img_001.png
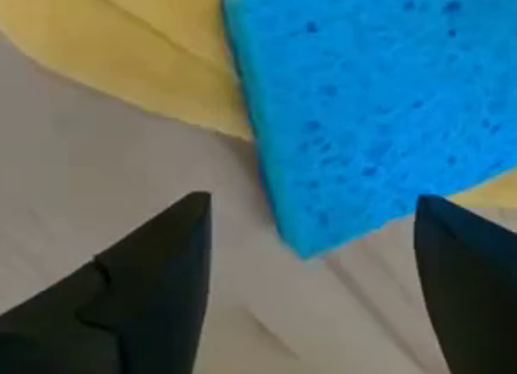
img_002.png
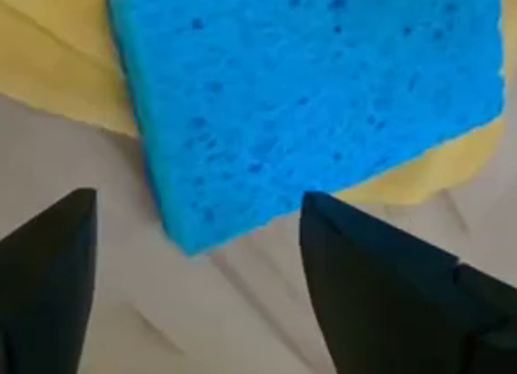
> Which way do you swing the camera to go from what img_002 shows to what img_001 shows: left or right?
Left
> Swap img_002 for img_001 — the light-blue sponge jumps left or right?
Right
